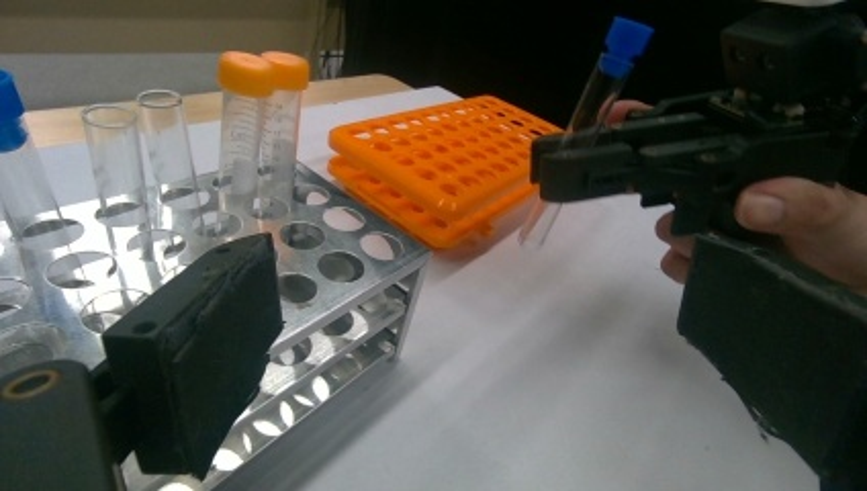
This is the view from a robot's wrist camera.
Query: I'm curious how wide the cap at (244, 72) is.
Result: 2.0 centimeters
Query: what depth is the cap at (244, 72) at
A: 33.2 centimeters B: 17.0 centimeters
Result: B
